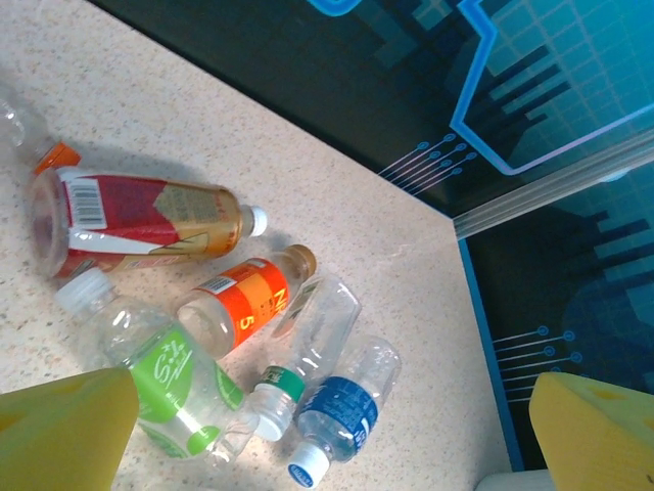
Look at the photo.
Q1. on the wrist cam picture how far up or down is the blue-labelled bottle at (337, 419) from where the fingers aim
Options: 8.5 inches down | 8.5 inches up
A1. 8.5 inches down

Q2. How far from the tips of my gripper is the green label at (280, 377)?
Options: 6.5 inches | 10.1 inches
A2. 10.1 inches

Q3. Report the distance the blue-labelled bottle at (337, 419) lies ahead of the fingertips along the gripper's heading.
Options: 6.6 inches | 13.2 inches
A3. 6.6 inches

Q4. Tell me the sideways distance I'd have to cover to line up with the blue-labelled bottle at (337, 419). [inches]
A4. 0.2 inches right

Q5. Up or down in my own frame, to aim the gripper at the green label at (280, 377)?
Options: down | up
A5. down

